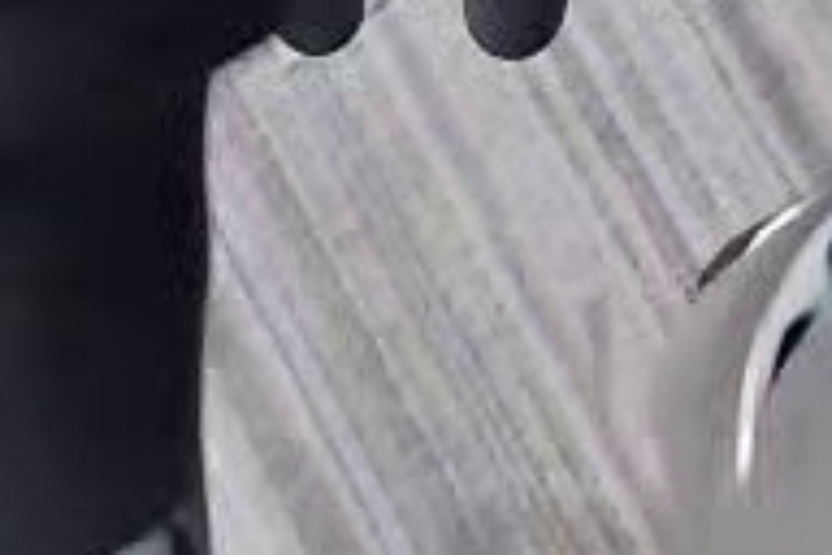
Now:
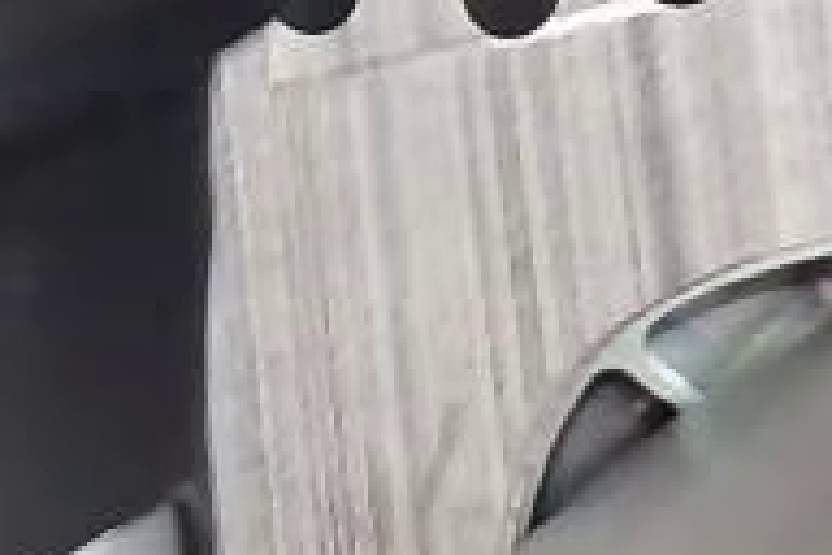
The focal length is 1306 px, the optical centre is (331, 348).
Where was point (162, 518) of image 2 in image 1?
on the gripper
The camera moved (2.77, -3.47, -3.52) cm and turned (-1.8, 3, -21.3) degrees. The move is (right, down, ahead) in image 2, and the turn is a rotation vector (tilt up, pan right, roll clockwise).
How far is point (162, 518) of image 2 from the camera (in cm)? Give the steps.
Same point in image 1: it moves with the camera, so can't triangulate
Depth: about 6.4 cm
